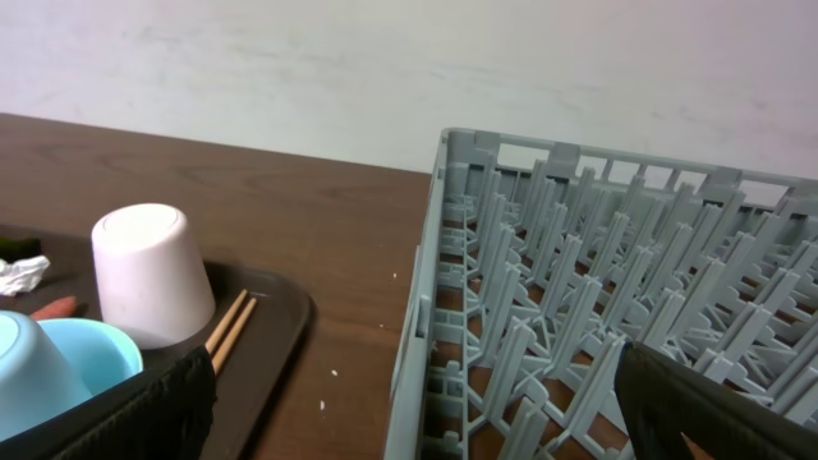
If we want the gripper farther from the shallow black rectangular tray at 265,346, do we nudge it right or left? right
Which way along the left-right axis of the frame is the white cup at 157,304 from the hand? left
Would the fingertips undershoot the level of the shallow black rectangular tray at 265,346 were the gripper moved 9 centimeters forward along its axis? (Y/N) Y
